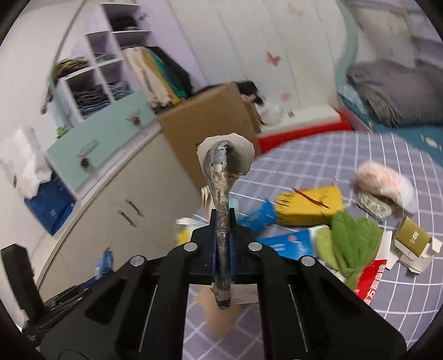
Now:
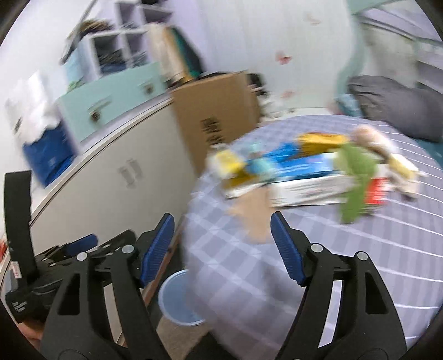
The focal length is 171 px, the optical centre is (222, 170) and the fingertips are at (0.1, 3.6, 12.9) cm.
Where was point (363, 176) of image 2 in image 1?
[351, 271]
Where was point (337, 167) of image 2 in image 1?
[320, 253]
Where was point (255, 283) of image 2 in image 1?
out of view
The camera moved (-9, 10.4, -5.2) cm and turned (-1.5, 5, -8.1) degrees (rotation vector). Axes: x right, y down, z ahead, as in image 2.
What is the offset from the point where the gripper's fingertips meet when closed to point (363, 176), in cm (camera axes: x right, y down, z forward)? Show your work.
Match in image 1: (351, 271)
Lens distortion: too large to triangulate
Depth ≈ 16.7 cm
Right of the camera ≈ 18.4 cm
Down from the camera ≈ 0.8 cm
Offset = (right, down, depth) - fingertips = (18.4, 0.8, 16.7) - (0.1, 3.6, 12.9) = (18.3, -2.8, 3.8) cm
Would the fingertips close on that exact spot? no
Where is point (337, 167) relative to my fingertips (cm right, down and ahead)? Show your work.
Match in image 1: (320, 253)
Lens distortion: too large to triangulate
Depth ≈ 20.7 cm
Right of the camera ≈ 16.7 cm
Down from the camera ≈ -0.5 cm
Offset = (right, down, depth) - fingertips = (16.7, -0.5, 20.7) - (0.1, 3.6, 12.9) = (16.6, -4.1, 7.8) cm
Would the fingertips close on that exact spot? no
